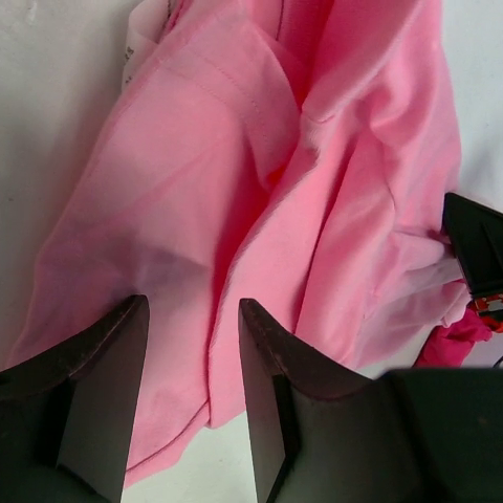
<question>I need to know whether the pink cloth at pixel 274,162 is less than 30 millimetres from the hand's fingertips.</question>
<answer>Nope.</answer>
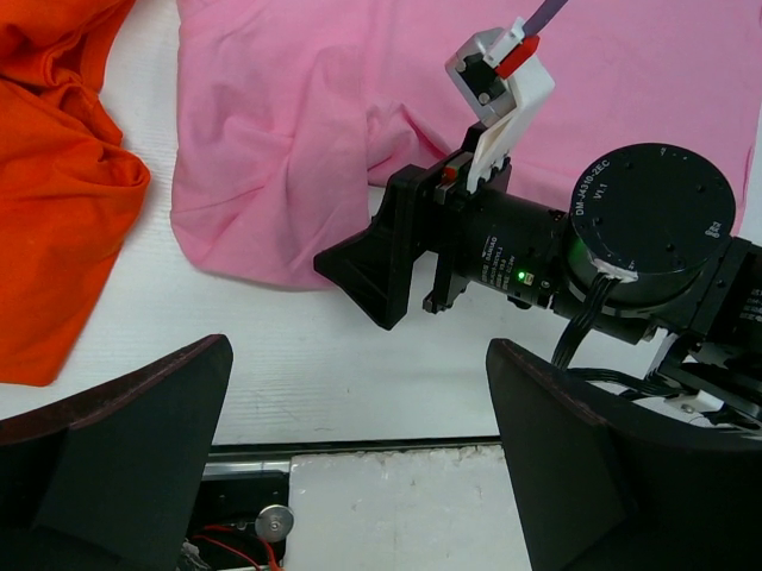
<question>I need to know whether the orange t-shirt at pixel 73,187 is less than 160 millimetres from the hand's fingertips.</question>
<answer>Nope.</answer>
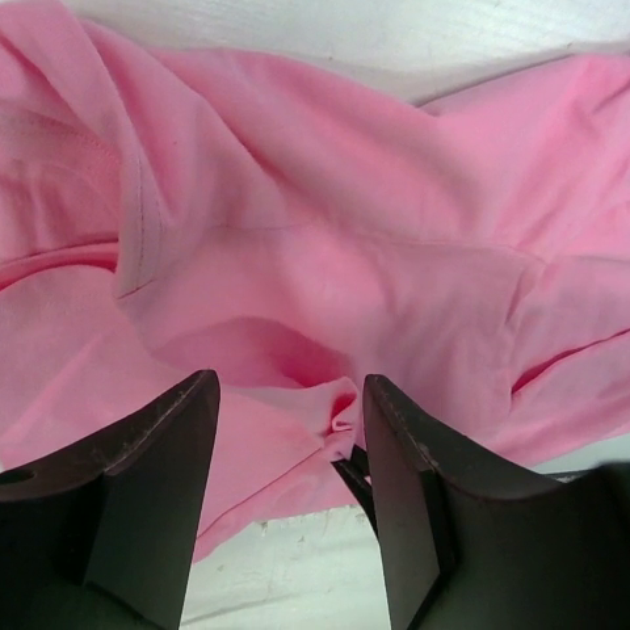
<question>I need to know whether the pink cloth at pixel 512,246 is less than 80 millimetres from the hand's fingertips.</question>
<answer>Nope.</answer>
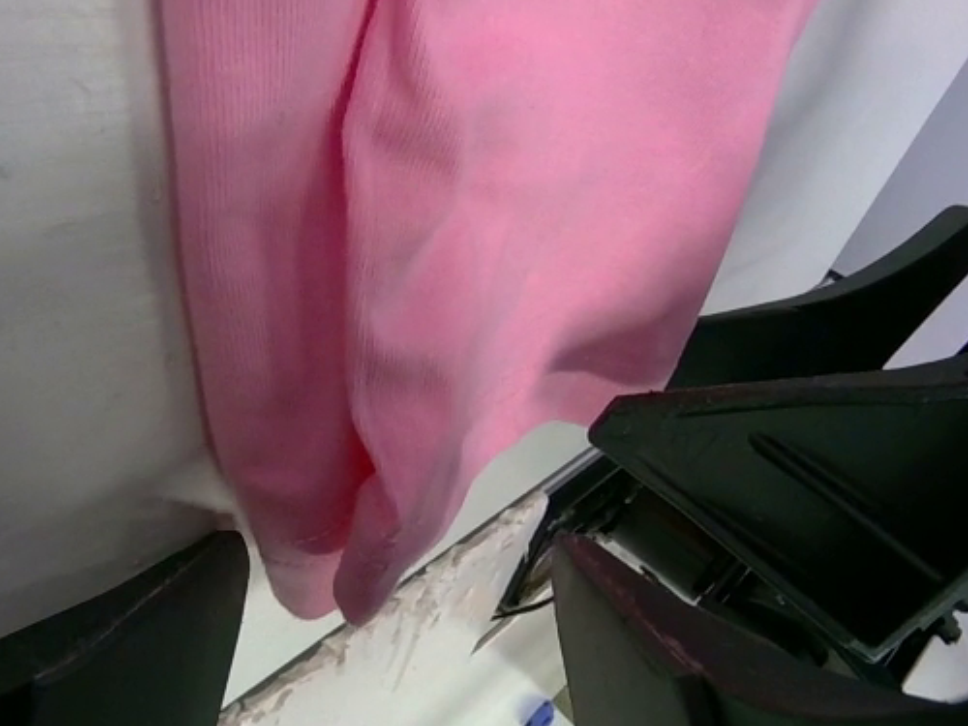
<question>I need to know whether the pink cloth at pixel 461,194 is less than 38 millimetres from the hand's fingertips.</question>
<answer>Nope.</answer>
